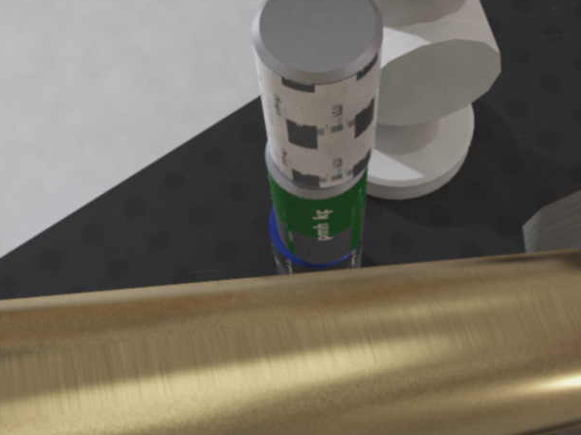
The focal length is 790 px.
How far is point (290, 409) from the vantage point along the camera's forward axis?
0.764 ft

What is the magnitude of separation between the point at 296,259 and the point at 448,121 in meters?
0.22

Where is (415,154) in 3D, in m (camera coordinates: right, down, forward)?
(0.114, -0.057, 0.719)

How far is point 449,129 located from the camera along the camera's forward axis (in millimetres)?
727

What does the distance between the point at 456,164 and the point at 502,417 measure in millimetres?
467

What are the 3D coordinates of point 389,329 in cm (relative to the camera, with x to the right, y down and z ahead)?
(3.2, 3.6, 25.5)

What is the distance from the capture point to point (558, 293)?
29.3 centimetres

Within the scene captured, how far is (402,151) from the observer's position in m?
0.71

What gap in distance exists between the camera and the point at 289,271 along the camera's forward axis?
0.64m

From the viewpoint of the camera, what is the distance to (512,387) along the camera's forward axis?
27.1 centimetres

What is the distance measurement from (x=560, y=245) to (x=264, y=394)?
0.18 meters

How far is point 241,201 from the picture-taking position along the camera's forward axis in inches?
29.45

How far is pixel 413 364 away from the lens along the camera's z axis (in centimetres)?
25.3

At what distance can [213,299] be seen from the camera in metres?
0.24

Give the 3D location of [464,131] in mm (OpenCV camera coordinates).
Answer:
(160, -79, 726)

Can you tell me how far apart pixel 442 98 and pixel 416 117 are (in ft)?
0.09

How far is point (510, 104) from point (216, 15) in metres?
1.12

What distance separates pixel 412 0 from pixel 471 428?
0.33m
